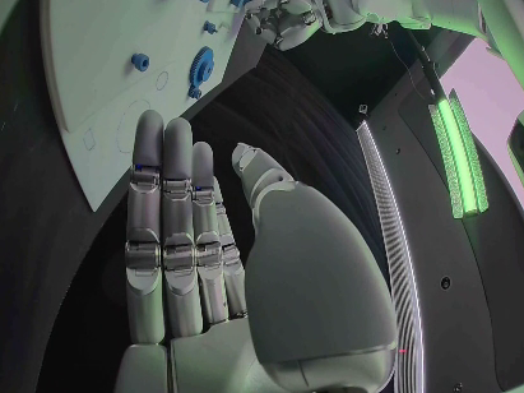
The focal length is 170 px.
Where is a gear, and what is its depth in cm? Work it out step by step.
Pixel: (202, 64)
Edges: (188, 95), (210, 49)
Apparent size = sqrt((210 - 188)^2 + (95 - 49)^2) = 51 px
True size: about 8.1 cm
Distance from the camera = focal length * true size / apparent size = 170 * 8.1 / 51 = 27.0 cm
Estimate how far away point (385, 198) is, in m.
1.707
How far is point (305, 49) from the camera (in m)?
1.993
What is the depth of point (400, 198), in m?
1.522
